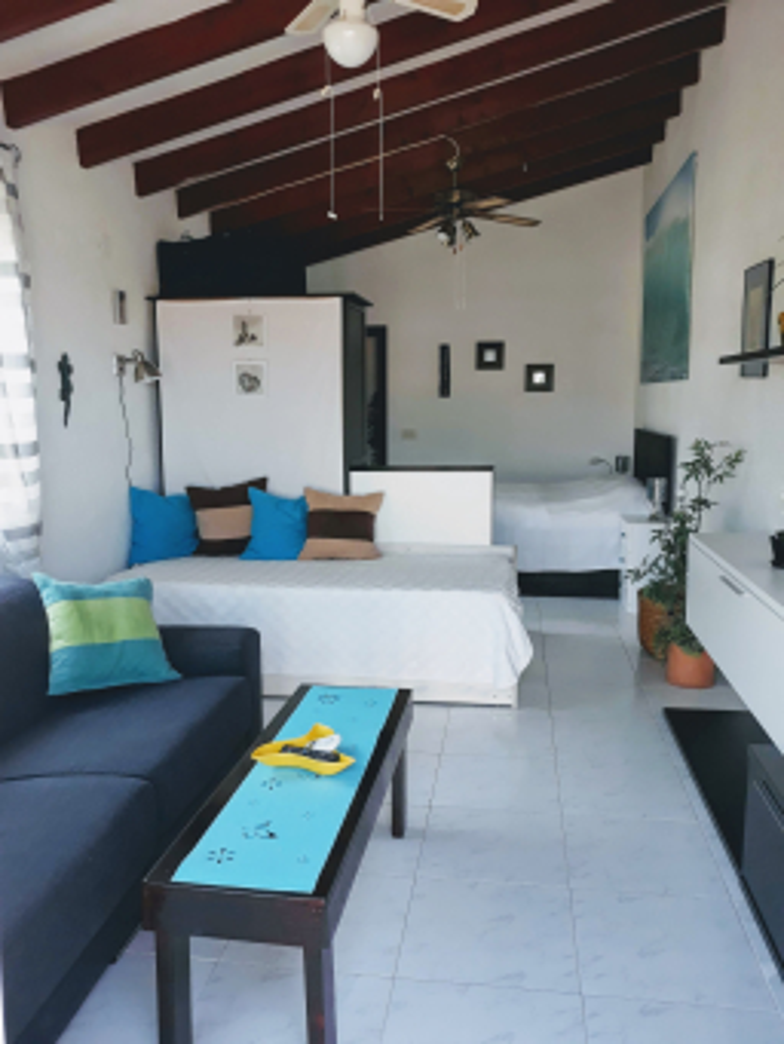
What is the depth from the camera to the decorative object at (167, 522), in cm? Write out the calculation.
Opposite edges: (131, 486), (130, 566)
Real span across the line of sight ≈ 43.6 cm
Apparent span = √((131 - 130)² + (566 - 486)²) = 80 px
Focal length ≈ 810 px
Distance from the camera = focal length · real span / apparent span = 810 · 43.6 / 80 = 441.4 cm
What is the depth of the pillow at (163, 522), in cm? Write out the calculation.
Opposite edges: (131, 486), (131, 566)
Real span across the line of sight ≈ 43.6 cm
Apparent span = 566 - 486 = 80 px
Distance from the camera = focal length · real span / apparent span = 810 · 43.6 / 80 = 441.4 cm
